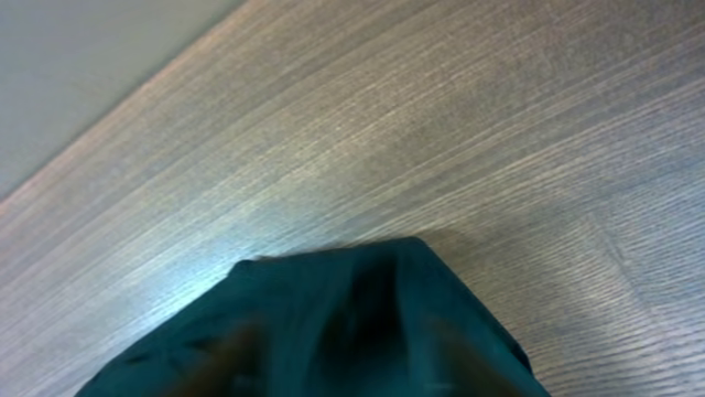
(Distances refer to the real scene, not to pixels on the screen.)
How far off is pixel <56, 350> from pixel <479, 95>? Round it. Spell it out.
Forty-four centimetres

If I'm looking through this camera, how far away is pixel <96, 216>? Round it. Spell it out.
Thirty-five centimetres

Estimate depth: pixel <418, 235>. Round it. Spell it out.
Twenty-three centimetres

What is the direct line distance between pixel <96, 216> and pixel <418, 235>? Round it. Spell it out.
Thirty-two centimetres

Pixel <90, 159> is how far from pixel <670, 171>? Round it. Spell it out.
Forty-seven centimetres

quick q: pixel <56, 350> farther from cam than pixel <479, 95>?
Yes

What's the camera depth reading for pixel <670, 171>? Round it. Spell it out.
Nineteen centimetres

